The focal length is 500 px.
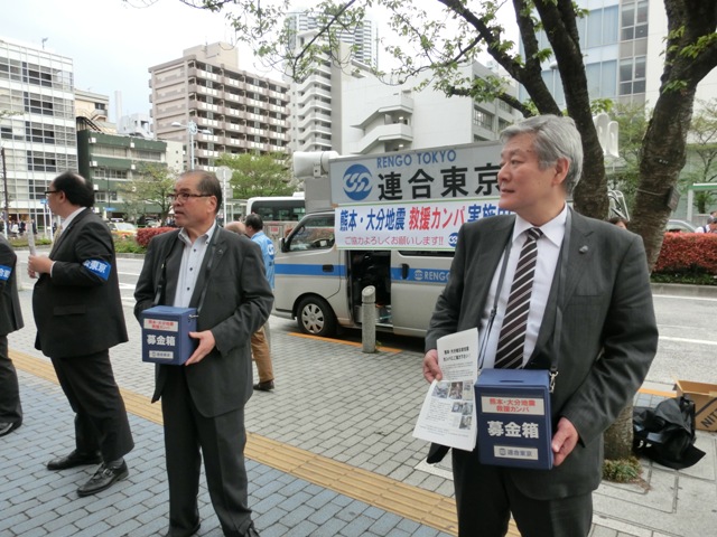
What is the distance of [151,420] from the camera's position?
4.32 metres

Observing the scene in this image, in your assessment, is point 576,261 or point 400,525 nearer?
point 576,261

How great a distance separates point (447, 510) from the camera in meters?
2.92

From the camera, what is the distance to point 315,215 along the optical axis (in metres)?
7.61

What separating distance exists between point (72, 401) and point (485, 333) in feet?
9.66

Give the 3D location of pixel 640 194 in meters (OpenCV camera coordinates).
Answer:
(1.87, -0.49, 3.31)

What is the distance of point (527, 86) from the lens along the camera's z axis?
3646mm

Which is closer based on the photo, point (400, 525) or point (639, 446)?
point (400, 525)

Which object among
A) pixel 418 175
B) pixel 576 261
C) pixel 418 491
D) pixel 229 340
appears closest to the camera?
pixel 576 261

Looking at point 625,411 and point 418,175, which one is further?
point 418,175

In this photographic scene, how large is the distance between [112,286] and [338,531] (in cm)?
208

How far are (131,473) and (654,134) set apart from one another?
414 centimetres

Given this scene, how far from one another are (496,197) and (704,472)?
338 cm

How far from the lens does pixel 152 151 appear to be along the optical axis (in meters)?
70.5

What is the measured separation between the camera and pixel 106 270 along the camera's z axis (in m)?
3.12

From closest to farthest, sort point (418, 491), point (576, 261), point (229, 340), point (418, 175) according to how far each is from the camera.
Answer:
point (576, 261) → point (229, 340) → point (418, 491) → point (418, 175)

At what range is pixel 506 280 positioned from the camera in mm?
1738

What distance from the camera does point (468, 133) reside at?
1939 inches

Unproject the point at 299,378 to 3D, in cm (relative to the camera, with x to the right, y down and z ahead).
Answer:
(-67, 125, 566)

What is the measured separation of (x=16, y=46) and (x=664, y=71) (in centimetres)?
6408

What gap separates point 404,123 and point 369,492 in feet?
172

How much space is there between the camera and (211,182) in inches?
102

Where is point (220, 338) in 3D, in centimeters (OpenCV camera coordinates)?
(-66, 33, 238)
